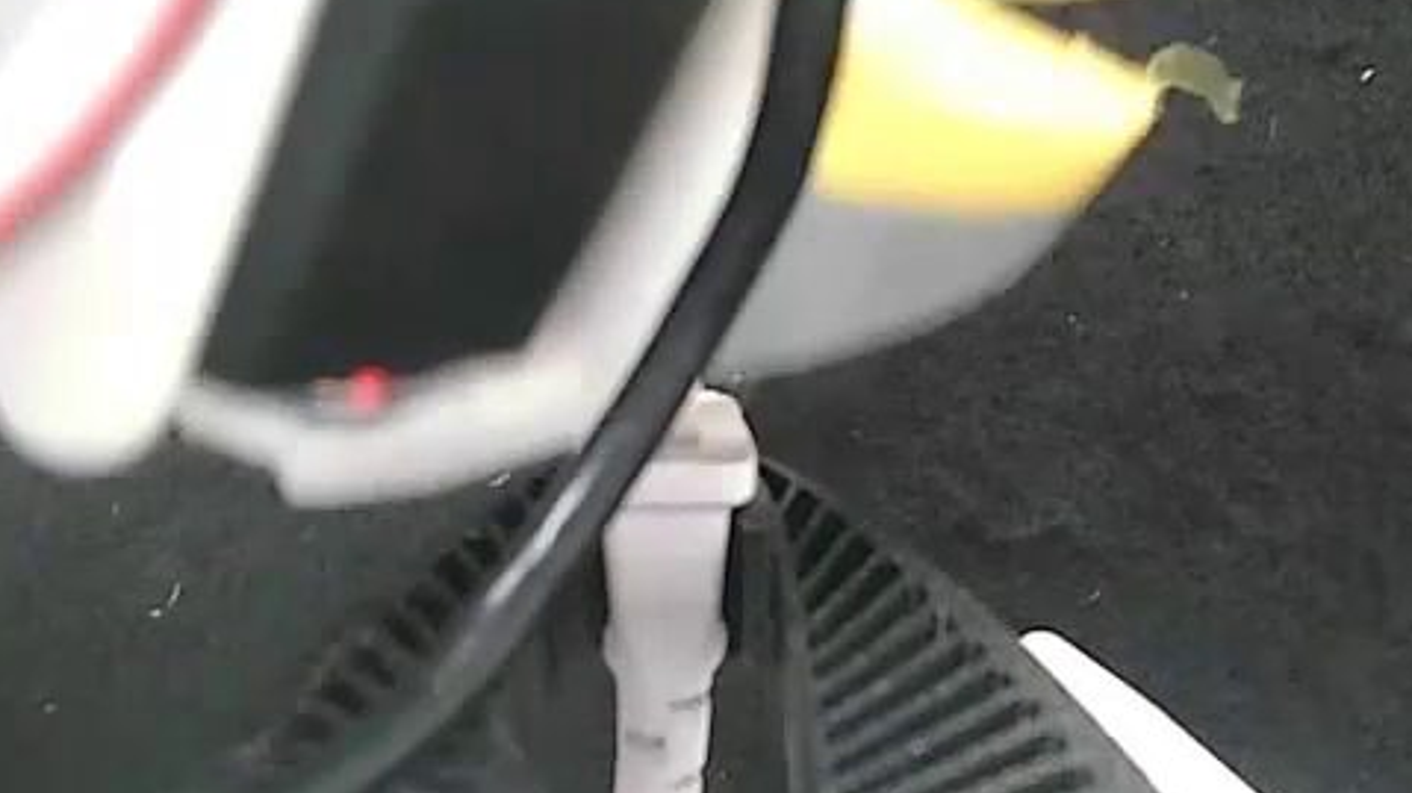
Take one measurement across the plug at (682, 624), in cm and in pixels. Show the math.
True span: about 1.1 cm
Endpoints: (608, 611), (727, 632)
Span in pixels = sqrt((727 - 608)^2 + (632 - 611)^2) = 121 px
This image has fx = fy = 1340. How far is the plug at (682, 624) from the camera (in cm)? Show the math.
Depth = focal length * true span / span in pixels = 1340 * 1.1 / 121 = 12.2 cm
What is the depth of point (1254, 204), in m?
0.21
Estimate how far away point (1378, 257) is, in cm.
20.8
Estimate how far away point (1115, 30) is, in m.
0.22
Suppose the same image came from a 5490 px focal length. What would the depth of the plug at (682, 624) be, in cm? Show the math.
Depth = focal length * true span / span in pixels = 5490 * 1.1 / 121 = 49.9 cm
